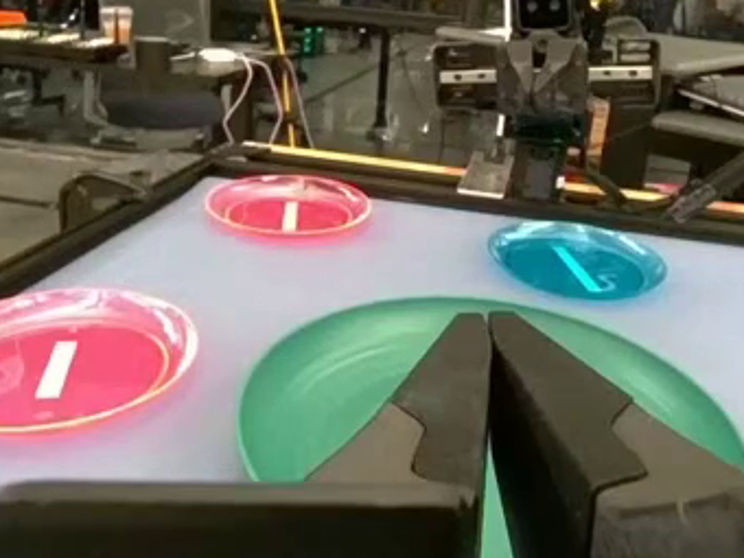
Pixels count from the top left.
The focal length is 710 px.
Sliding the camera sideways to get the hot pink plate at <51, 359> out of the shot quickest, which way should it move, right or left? right
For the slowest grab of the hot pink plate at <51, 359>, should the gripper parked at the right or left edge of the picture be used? right
